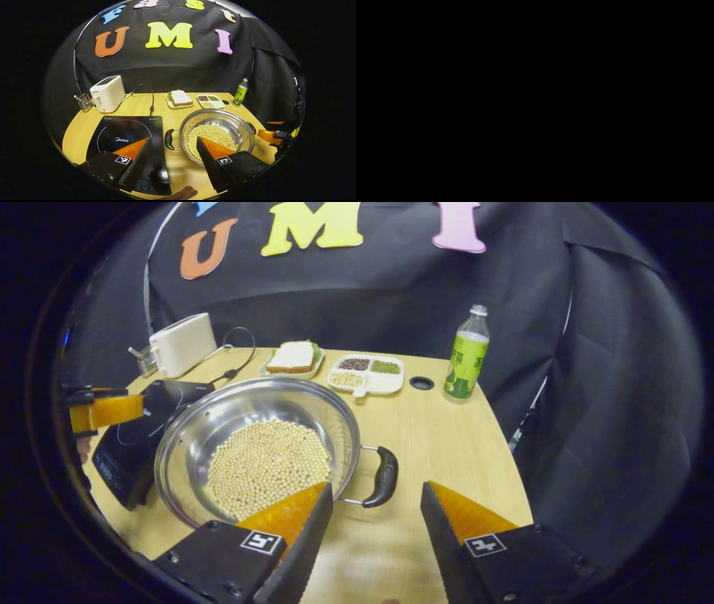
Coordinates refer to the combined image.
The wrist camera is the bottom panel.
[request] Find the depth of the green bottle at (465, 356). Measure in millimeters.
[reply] 347 mm.
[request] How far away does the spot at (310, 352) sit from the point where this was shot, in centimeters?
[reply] 53.7 cm.
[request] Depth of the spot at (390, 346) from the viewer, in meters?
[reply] 0.714 m.
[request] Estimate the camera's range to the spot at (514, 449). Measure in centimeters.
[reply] 84.4 cm.
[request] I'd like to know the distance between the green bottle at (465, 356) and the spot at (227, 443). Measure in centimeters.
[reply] 42.8 cm.
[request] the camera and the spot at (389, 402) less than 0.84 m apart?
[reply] Yes.
